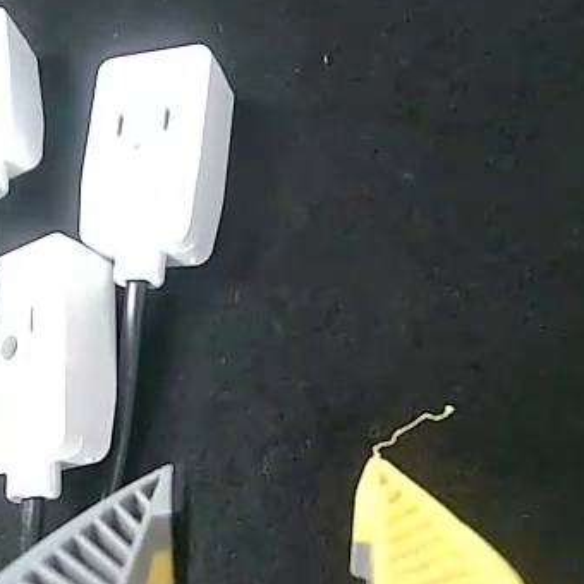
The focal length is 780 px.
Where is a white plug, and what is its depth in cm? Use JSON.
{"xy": [162, 103], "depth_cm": 17.7}
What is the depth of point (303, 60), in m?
0.19
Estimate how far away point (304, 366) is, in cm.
16.7
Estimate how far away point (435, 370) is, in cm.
15.9
